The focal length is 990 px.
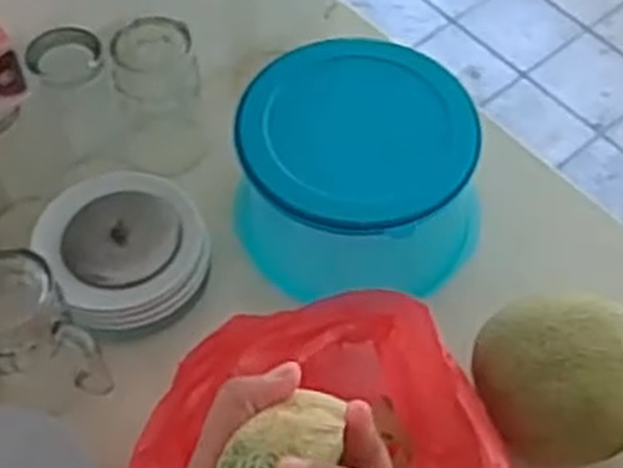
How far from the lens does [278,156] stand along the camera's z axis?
0.764 metres

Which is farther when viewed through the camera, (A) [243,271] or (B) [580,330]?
(A) [243,271]

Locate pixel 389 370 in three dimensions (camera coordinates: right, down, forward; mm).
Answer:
(58, 100, 732)

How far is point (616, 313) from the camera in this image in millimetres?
686

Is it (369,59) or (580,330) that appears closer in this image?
(580,330)

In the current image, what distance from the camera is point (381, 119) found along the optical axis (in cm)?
77.2

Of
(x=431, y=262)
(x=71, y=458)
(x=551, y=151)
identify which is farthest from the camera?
(x=551, y=151)

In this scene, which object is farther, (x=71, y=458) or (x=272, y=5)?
(x=272, y=5)

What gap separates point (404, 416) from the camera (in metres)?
0.709

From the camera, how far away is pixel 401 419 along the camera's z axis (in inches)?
28.01

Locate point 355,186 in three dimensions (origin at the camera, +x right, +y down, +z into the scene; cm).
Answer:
(3.4, -3.6, 75.3)

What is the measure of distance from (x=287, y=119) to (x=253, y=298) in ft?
0.596

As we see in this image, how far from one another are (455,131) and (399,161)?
53mm

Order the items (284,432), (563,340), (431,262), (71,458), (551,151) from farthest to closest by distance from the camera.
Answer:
(551,151) → (431,262) → (71,458) → (563,340) → (284,432)

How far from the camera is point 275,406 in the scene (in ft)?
1.246

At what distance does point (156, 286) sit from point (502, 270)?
0.305 m

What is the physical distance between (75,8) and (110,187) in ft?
0.489

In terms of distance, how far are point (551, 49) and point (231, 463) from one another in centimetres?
192.1

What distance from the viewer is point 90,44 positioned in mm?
765

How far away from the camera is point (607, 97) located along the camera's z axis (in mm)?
2046

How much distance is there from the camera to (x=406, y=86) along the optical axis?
2.572 ft

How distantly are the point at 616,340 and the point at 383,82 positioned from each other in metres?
0.269

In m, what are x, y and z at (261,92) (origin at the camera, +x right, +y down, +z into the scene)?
(-0.041, -0.114, 0.793)
